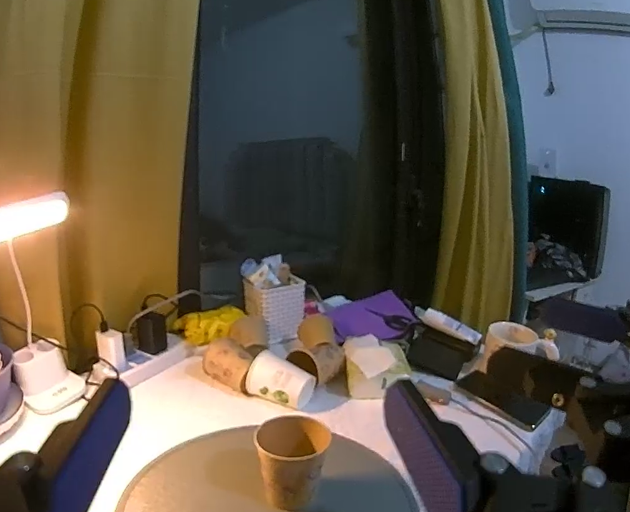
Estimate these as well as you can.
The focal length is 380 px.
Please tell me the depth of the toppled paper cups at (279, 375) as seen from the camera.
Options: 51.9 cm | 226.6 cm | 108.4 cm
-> 51.9 cm
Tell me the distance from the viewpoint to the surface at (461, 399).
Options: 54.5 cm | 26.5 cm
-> 54.5 cm
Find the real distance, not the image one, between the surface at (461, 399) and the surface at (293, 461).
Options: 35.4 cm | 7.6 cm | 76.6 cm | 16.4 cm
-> 35.4 cm
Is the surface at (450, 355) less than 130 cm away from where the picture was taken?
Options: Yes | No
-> Yes
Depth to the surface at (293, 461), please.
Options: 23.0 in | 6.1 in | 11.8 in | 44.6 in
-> 11.8 in
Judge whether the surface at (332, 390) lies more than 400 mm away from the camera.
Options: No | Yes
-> Yes
